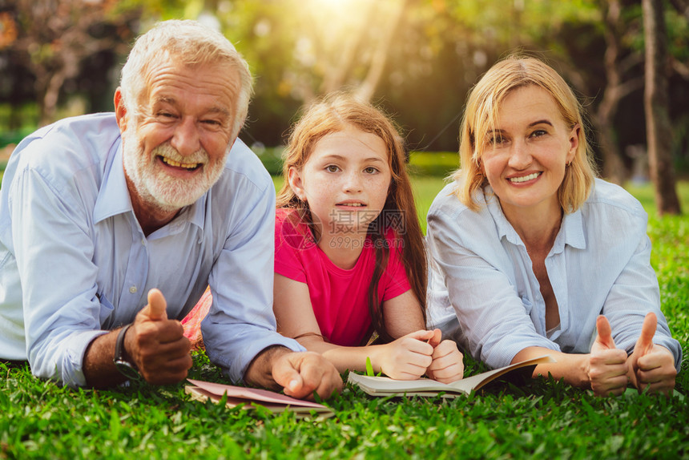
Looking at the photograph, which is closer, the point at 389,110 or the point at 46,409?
the point at 46,409

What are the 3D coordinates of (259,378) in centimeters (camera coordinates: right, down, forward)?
(-36, 62, 265)

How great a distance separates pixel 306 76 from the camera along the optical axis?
2461 cm

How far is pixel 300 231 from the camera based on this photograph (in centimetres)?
340

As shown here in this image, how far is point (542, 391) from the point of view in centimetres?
270

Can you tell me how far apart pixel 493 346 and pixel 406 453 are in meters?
1.05

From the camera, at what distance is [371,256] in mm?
3467

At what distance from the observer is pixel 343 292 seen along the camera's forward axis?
3391 mm

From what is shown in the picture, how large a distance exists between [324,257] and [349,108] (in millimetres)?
824

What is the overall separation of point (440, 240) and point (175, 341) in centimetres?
166

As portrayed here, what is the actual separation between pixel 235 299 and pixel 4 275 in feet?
3.47

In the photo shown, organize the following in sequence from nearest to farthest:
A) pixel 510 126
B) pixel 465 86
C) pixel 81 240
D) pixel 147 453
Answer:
pixel 147 453 → pixel 81 240 → pixel 510 126 → pixel 465 86

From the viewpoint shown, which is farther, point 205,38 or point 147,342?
point 205,38

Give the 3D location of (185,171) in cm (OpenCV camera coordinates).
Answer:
(-69, -26, 275)

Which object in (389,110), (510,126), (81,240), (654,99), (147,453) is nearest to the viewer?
(147,453)

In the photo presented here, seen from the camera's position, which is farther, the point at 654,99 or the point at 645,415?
the point at 654,99

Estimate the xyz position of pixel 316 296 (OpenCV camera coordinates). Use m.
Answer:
(-0.15, 0.35, 3.34)

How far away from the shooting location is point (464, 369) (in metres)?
3.05

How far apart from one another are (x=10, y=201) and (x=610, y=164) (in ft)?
58.1

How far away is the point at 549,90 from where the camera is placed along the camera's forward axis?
127 inches

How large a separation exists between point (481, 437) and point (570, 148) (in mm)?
1798

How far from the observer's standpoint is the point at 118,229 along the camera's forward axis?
280 centimetres

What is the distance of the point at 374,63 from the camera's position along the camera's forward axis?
1200cm
